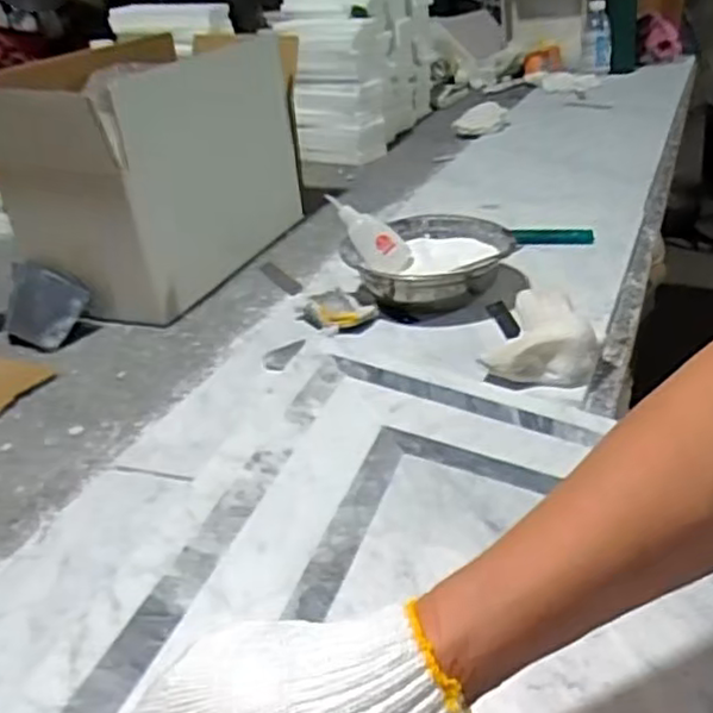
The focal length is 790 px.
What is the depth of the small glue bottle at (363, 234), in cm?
78.7
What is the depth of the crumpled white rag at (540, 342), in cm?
64.9
